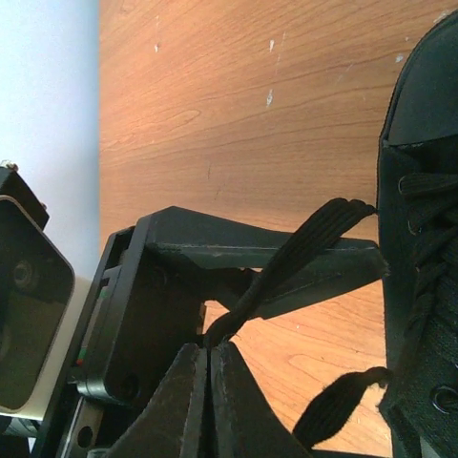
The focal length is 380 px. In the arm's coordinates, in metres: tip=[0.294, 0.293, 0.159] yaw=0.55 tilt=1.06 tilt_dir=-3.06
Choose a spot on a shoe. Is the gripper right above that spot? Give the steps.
Shoe: at (445, 137)
Where the gripper would land: (406, 312)
Offset right in the picture: about 0.006 m
Offset up in the picture: about 0.067 m
Picture right, in the arm's axes = (cos(yaw), sin(yaw)) = (cos(0.55), sin(0.55)) = (0.853, 0.523)
Picture up, in the arm's axes = (-sin(yaw), cos(yaw)) = (-0.523, 0.853)
Move = offset right * picture right + offset up * picture up = 0.006 * (0.853, 0.523) + 0.067 * (-0.523, 0.853) = (-0.030, 0.060) m
Goal = tip + move = (0.294, 0.293) + (-0.030, 0.060) = (0.264, 0.353) m
Distance to move = sqrt((-0.030)^2 + 0.060^2) = 0.067 m
Lined up (within 0.02 m)? 0.067 >= 0.02, so no
